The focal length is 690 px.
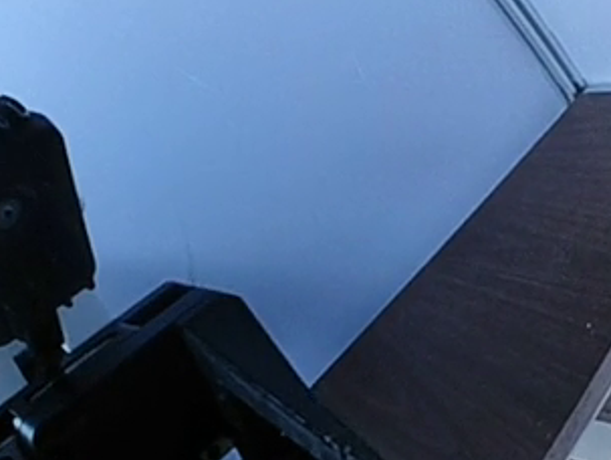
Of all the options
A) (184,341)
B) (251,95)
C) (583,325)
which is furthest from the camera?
(251,95)

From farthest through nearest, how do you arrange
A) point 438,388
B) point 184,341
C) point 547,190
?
point 547,190
point 438,388
point 184,341

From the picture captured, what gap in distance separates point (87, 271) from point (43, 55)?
57.6 cm

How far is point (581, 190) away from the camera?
634mm

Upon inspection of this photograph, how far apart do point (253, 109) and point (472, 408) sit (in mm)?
393

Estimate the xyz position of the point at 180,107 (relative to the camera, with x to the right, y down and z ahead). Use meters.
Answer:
(-0.132, -0.130, 0.709)

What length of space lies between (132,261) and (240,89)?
0.22m

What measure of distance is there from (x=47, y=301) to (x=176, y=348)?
1.70 inches

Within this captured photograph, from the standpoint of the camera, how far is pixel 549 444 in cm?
42.9

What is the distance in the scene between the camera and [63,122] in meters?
0.67

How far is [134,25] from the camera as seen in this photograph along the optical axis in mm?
684

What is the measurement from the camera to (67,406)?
0.16m

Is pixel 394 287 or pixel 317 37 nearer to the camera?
pixel 317 37

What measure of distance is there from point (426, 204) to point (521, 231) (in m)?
0.16

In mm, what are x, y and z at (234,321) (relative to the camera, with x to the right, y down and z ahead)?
(-19, 25, 185)

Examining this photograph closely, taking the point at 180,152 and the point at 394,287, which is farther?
the point at 394,287

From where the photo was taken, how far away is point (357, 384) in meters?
0.67

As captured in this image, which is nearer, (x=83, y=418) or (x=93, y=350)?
(x=83, y=418)

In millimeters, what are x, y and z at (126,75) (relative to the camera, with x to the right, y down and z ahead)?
(-186, -162, 688)

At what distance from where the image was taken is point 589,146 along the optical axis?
2.236ft

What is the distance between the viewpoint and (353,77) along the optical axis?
764 millimetres

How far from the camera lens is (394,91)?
2.559 ft

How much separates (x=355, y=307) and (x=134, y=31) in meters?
0.40
